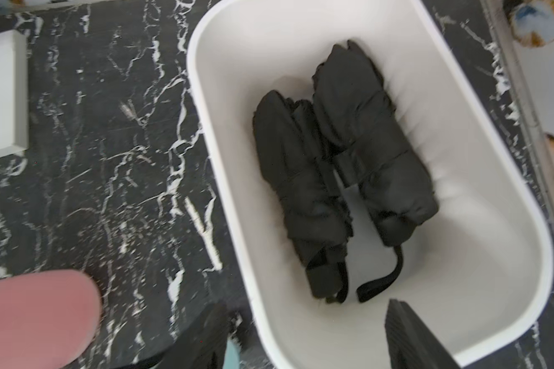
If this photo were rotated a quarter turn anticlockwise, which part would the storage box seen at (453, 126) end up in, bottom or top?
Options: top | bottom
Answer: top
In a per-half count of items, which half's total, left or right, does the storage box seen at (453, 126) not add to?
Options: left | right
Answer: left
